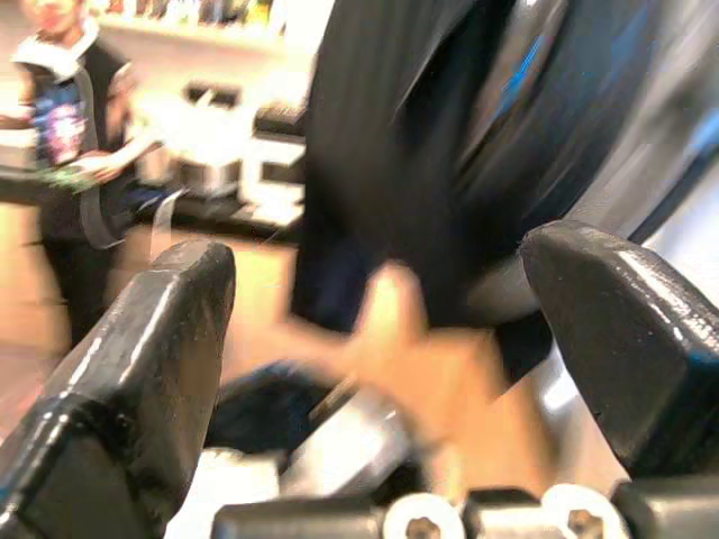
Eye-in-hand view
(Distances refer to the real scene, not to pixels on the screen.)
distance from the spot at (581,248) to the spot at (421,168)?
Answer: About 248 mm
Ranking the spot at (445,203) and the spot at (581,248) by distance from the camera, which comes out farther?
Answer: The spot at (445,203)
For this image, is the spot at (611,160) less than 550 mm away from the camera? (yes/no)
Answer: Yes
